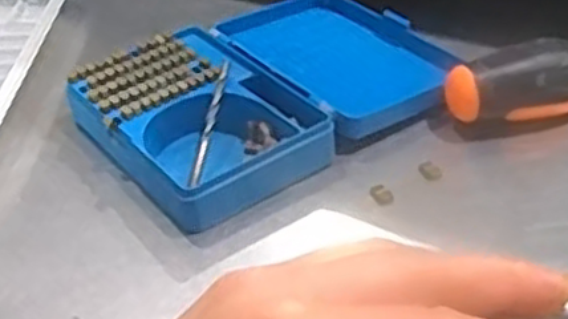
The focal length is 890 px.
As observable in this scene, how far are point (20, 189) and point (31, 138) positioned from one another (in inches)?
1.33

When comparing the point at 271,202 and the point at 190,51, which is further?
the point at 190,51

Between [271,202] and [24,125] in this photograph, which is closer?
[271,202]

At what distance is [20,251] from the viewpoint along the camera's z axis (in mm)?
327

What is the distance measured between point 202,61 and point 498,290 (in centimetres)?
18.1

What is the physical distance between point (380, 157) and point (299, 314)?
0.495 feet

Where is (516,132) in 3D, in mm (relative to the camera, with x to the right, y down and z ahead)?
(95, -11, 370)

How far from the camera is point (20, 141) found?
38.1cm

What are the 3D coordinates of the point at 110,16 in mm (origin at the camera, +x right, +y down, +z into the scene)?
(-95, -78, 482)

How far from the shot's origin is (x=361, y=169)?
1.151ft

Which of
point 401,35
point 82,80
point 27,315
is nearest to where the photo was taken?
point 27,315

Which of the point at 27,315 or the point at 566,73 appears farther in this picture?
the point at 566,73

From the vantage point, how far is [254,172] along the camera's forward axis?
1.066 ft

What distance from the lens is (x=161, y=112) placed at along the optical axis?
1.163 ft

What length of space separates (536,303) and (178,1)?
11.86 inches

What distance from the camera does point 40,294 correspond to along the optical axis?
309mm

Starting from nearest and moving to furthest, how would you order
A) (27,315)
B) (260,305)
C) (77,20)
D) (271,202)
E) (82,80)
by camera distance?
1. (260,305)
2. (27,315)
3. (271,202)
4. (82,80)
5. (77,20)

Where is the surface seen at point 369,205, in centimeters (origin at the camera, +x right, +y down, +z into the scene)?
(3.2, 1.7, 33.5)

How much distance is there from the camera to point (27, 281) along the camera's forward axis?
31.4 centimetres

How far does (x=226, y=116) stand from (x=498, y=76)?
0.11 metres

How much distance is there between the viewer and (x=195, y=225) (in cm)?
32.2

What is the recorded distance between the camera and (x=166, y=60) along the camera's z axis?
0.38 m

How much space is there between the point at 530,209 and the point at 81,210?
169 mm
